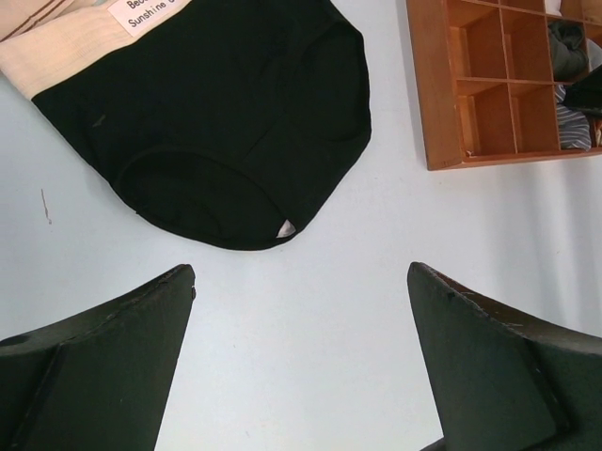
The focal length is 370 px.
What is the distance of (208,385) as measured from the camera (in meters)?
0.303

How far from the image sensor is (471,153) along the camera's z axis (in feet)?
1.428

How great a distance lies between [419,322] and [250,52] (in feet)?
0.927

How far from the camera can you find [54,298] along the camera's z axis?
0.855ft

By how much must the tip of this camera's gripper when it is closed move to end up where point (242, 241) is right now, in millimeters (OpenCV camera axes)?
(-51, -4, 169)

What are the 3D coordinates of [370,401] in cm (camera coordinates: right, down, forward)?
(6.9, 18.1, 37.2)

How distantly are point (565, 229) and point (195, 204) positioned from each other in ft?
1.724

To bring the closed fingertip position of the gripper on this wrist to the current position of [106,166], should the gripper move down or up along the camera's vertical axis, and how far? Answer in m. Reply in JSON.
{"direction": "up", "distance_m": 0.061}

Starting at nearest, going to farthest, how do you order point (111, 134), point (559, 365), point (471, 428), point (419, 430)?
1. point (559, 365)
2. point (471, 428)
3. point (111, 134)
4. point (419, 430)

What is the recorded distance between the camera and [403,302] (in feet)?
1.291

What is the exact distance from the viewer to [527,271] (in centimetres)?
48.5

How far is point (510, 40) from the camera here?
0.469 metres

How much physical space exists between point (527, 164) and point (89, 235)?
52.6 cm

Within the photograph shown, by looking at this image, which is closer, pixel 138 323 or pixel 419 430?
pixel 138 323

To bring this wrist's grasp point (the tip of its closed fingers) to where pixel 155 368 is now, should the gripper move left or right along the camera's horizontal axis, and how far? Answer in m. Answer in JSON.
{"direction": "left", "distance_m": 0.043}

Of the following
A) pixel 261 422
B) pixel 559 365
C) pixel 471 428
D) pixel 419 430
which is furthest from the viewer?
pixel 419 430

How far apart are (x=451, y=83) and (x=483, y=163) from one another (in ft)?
0.345

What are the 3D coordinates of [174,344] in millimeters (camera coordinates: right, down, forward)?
(-45, 41, 126)

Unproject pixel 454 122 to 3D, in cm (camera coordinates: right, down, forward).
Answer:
(15.8, -10.7, 37.9)

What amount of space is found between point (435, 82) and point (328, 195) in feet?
0.582

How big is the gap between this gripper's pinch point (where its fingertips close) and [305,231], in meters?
0.199

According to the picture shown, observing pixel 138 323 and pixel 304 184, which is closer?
pixel 138 323

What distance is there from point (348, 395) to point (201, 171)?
25.6 centimetres

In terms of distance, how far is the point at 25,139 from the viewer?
0.844ft

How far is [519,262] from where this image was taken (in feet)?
1.573

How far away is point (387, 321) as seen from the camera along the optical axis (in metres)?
0.384

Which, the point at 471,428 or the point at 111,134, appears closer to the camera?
the point at 471,428
